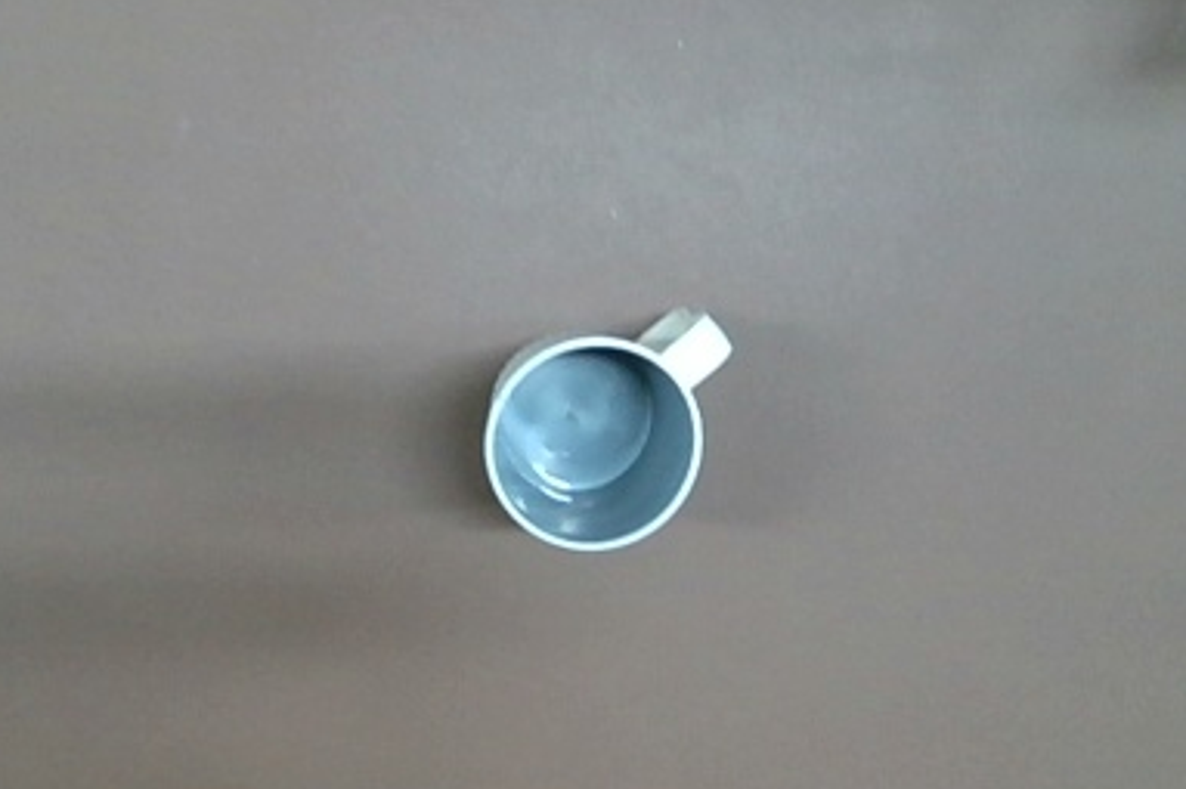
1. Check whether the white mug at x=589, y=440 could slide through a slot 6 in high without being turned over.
Yes
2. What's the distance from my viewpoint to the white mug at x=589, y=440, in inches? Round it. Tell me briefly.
Roughly 21 in.
